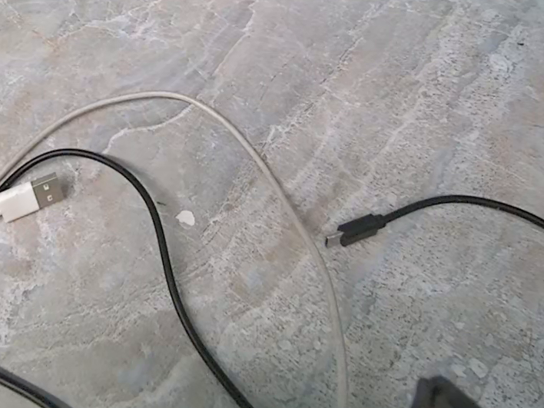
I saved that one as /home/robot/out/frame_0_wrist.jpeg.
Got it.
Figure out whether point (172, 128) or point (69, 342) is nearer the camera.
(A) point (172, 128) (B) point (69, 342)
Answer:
B
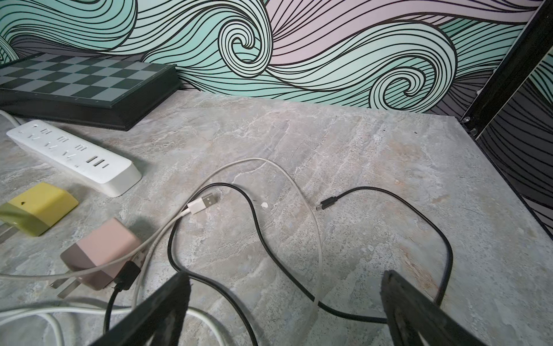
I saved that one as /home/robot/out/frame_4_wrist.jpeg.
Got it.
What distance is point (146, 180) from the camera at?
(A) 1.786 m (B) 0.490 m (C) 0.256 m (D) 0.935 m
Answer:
C
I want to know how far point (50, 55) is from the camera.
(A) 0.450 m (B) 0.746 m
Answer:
A
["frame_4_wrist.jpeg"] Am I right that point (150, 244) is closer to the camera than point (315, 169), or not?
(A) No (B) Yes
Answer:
B
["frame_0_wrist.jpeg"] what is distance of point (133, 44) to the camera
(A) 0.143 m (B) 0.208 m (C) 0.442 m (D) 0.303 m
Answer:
D
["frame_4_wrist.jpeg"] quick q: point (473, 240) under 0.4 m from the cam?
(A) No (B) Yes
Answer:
B
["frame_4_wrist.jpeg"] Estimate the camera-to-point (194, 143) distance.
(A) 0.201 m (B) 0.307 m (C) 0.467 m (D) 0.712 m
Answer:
B
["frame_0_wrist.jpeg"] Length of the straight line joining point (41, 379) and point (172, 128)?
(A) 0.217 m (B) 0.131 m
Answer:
B
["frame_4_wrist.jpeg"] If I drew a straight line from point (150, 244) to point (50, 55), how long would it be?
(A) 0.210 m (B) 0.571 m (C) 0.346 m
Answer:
B
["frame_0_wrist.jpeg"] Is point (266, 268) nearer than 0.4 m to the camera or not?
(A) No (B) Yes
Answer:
B
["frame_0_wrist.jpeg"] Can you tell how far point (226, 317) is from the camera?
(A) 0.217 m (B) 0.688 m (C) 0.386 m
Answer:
A
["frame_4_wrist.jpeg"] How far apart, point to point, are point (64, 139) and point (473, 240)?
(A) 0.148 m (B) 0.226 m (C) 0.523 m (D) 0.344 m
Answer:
C
